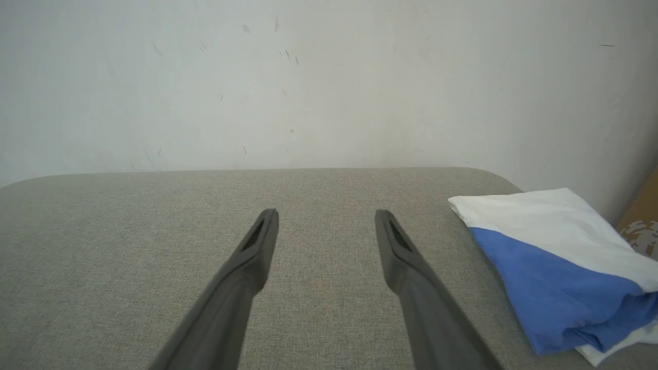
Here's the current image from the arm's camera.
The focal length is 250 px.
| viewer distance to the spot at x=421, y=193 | 39.2 centimeters |
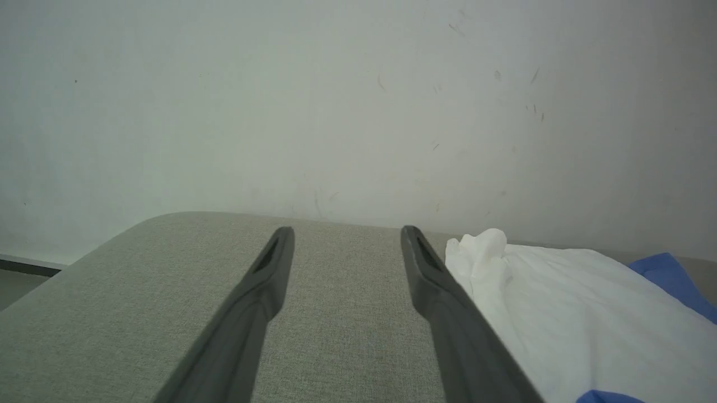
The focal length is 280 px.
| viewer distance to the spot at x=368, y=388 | 20.7 centimeters |
